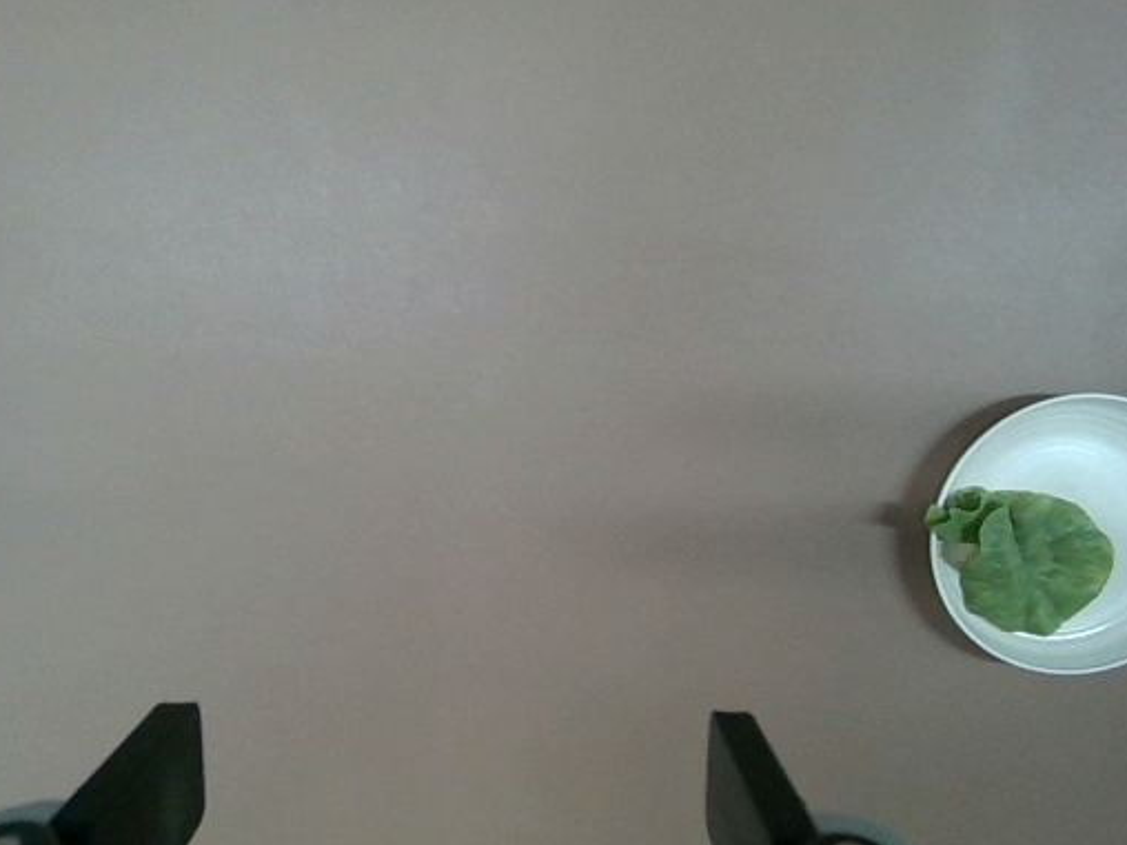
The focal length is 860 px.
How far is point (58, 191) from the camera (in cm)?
61.5
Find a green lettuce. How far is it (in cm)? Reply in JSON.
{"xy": [1032, 557], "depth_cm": 60.1}
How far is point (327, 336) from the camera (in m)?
0.619
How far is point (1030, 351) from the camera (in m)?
0.593
